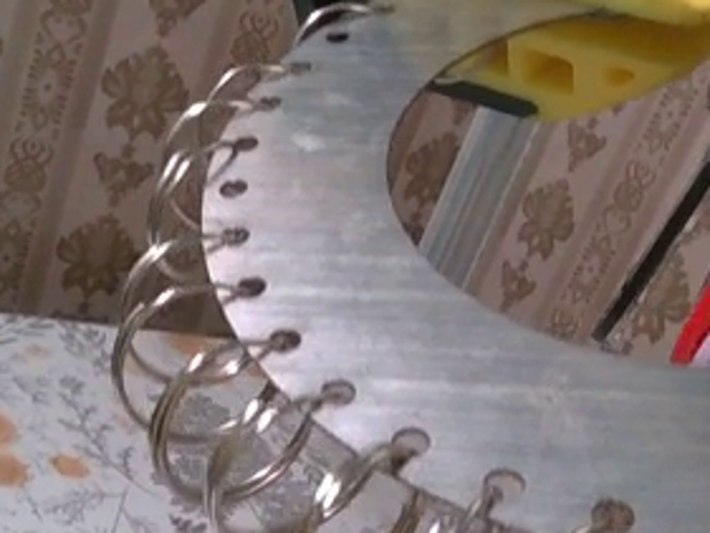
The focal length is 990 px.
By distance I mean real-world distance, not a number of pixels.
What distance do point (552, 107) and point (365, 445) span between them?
0.365 ft

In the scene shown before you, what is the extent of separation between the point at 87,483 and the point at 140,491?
3.1 cm

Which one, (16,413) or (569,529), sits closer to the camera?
(569,529)

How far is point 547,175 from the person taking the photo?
88.4cm

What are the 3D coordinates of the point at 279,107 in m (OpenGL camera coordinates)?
(-0.012, 0.025, -0.159)

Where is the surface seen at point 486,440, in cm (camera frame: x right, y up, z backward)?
(1.4, -1.9, -10.5)

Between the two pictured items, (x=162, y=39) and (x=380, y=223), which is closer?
(x=380, y=223)

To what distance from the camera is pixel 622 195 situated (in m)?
0.81

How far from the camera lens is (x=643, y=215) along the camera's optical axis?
78.9 centimetres

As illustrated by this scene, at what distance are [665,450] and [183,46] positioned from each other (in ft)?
2.29

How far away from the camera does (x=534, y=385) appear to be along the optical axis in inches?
4.35

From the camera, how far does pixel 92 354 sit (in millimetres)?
681

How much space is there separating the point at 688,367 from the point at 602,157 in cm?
75.0

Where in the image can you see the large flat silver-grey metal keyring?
[534, 423]

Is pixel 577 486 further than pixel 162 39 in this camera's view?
No

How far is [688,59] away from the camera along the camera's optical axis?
17.7 centimetres

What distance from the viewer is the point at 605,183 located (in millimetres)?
827

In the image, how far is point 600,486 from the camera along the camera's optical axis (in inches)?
3.91
